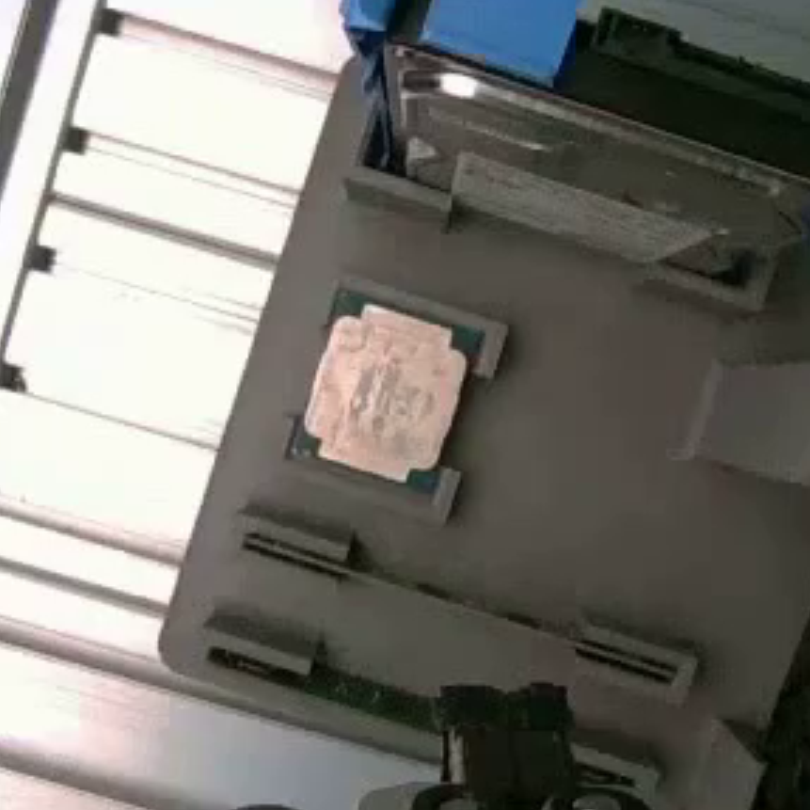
A gripper closing on the processor chip needs an opening of about 4.3 centimetres.
The grey parts tray sits 34.9 centimetres from the camera.
